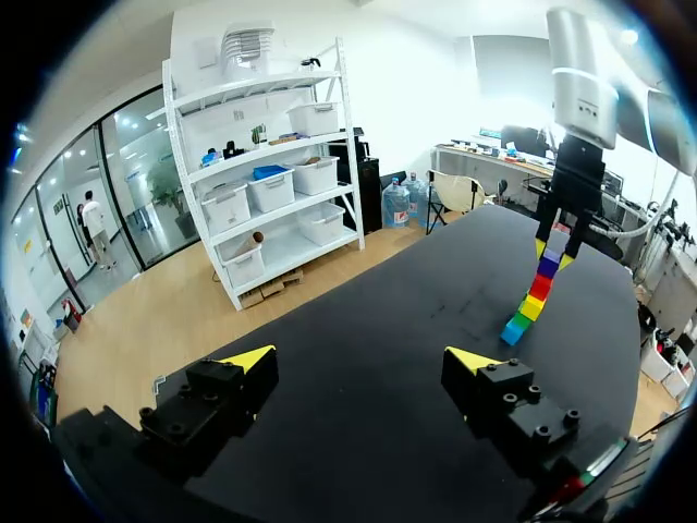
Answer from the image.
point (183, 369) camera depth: 0.30 m
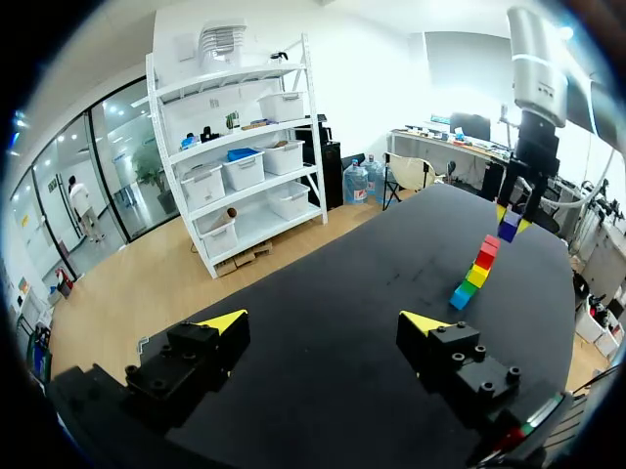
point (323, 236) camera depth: 1.74 m
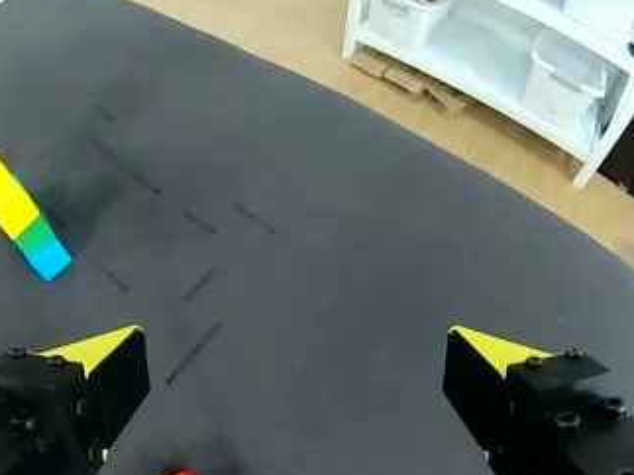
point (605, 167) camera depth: 1.33 m
